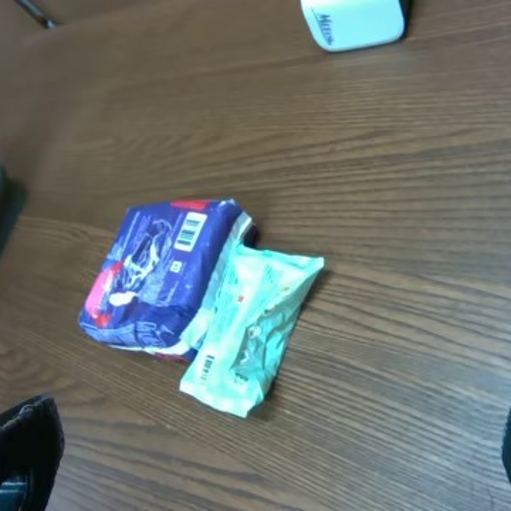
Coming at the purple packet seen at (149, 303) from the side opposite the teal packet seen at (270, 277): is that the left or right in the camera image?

Left

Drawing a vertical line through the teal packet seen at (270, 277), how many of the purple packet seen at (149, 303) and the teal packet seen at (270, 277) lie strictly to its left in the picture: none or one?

One

